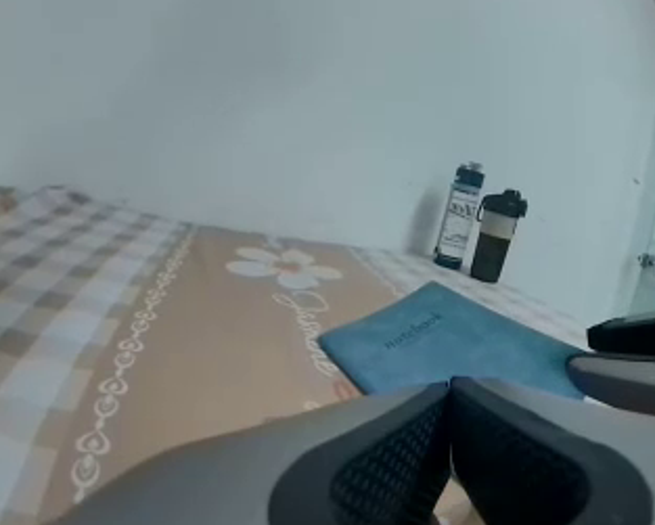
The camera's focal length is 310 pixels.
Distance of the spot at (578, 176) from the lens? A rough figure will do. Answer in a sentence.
Along the camera's viewing axis, the spot at (578, 176) is 891mm out.
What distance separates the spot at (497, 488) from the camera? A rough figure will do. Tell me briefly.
The spot at (497, 488) sits 76mm from the camera.
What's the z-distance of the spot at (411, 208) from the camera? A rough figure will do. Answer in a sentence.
Seen from the camera, the spot at (411, 208) lies at a depth of 761mm.
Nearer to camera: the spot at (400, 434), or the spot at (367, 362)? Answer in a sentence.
Comparing the spot at (400, 434) and the spot at (367, 362), the smaller distance from the camera belongs to the spot at (400, 434).
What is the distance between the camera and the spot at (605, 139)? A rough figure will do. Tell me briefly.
Measured from the camera, the spot at (605, 139) is 876mm away.
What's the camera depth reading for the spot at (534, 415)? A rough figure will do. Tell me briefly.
The camera is separated from the spot at (534, 415) by 70mm.
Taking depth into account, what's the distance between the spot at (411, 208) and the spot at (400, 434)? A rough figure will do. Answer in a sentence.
The distance separating the spot at (411, 208) and the spot at (400, 434) is roughly 729mm.
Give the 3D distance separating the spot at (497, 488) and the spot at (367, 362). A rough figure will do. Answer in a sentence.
Between the spot at (497, 488) and the spot at (367, 362), the distance is 199mm.
